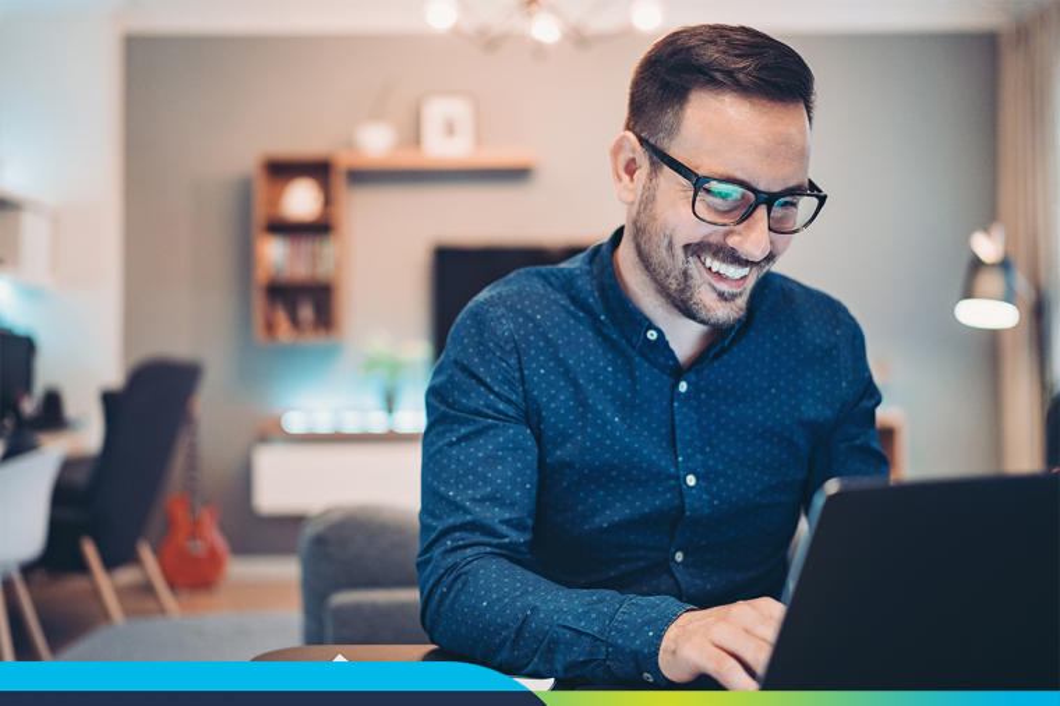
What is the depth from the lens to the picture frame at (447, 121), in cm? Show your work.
Edges: (447, 93), (447, 156)
True span parallel to the image plane ~ 32.6 cm
Span in the image = 156 - 93 = 63 px
Focal length ~ 770 px
Distance from the camera = focal length * true span / span in the image = 770 * 32.6 / 63 = 398.4 cm
